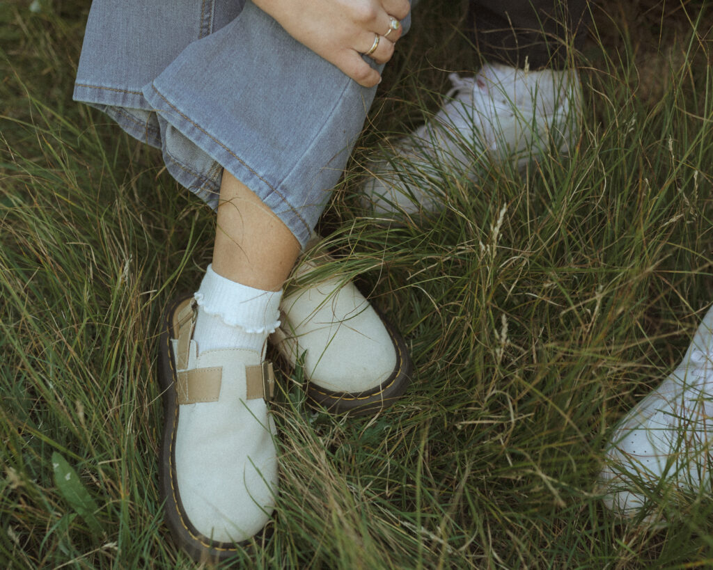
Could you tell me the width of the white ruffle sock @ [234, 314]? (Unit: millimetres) 76 millimetres
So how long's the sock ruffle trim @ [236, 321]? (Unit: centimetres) 8.0 centimetres
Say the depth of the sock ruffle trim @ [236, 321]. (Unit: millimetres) 689 millimetres
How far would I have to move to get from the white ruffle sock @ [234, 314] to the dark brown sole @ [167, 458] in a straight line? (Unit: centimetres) 14.9 centimetres
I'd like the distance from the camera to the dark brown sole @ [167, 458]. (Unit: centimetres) 68.9 centimetres
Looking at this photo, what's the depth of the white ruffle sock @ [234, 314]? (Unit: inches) 27.1 inches
